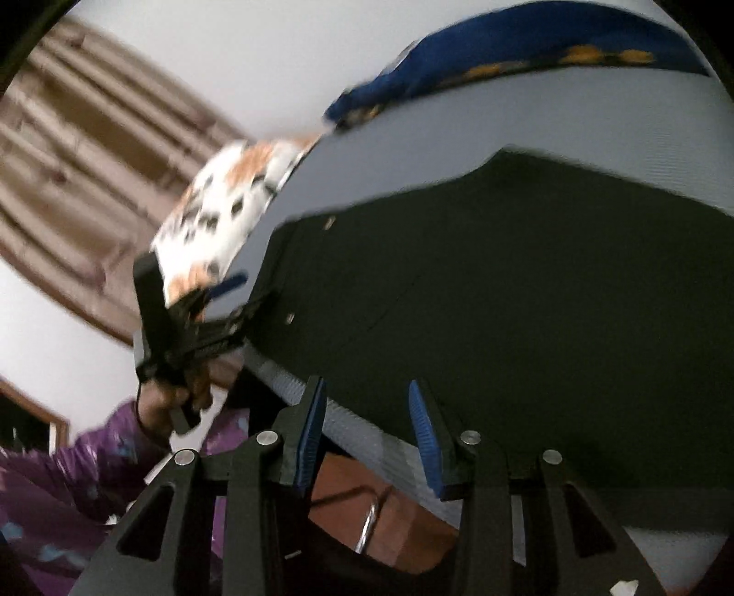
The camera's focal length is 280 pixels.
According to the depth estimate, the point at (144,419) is 226 mm from the camera.
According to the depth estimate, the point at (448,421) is 86 mm from the camera.
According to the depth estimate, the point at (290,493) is 62 mm from the camera.
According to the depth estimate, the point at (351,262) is 246 mm from the camera.
